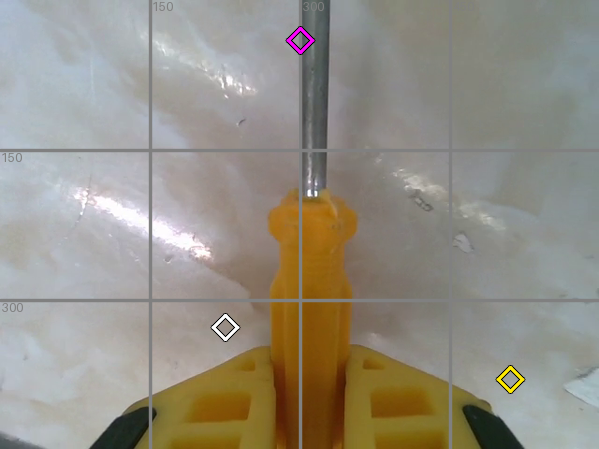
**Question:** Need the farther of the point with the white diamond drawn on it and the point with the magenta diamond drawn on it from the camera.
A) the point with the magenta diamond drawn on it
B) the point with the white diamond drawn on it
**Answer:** B

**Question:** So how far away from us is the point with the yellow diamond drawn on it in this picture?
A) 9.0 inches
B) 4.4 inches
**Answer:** B

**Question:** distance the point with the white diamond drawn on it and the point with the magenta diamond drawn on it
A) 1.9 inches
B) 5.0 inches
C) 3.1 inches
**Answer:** C

